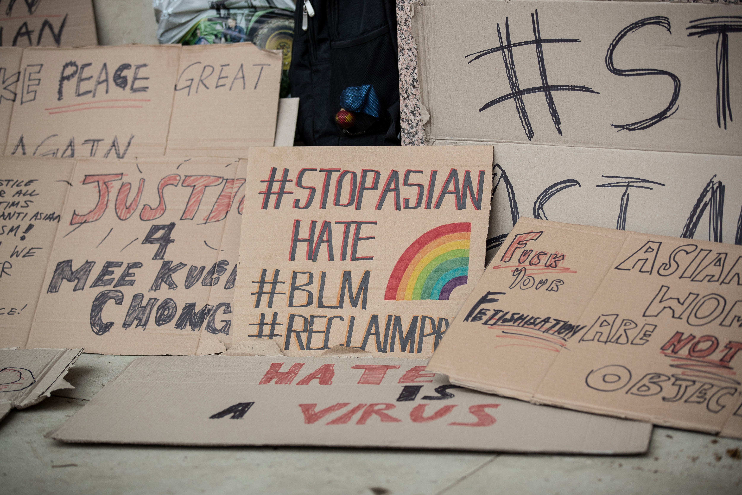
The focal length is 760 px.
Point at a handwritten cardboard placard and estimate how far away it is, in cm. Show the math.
Pixel: (328, 409)
Opposite edges: (52, 432), (648, 427)
Size in the image = √((648 − 52)² + (432 − 427)²) = 596 px
Actual size ≈ 98.0 cm
Depth = focal length × actual size ÷ size in the image = 760 × 98.0 ÷ 596 = 125.0 cm
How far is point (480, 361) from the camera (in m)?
1.30
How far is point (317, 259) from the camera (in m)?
1.57
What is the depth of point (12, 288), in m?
1.67
